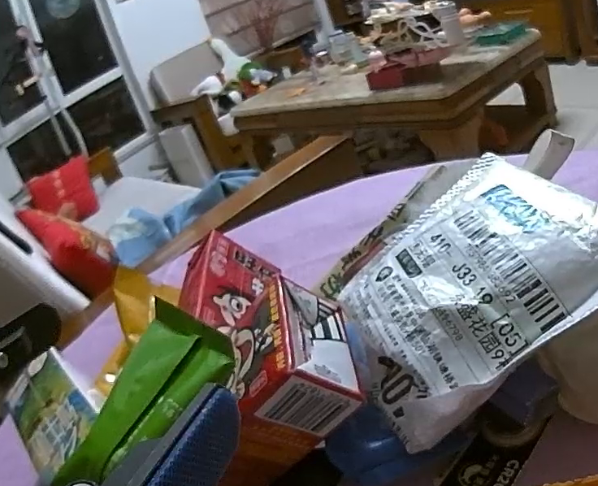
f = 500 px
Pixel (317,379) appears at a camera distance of 0.4ft.
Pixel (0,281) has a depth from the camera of 2.9ft.
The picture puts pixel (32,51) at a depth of 10.1ft.
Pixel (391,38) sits 7.1ft from the camera.
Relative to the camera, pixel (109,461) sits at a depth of 0.5ft.
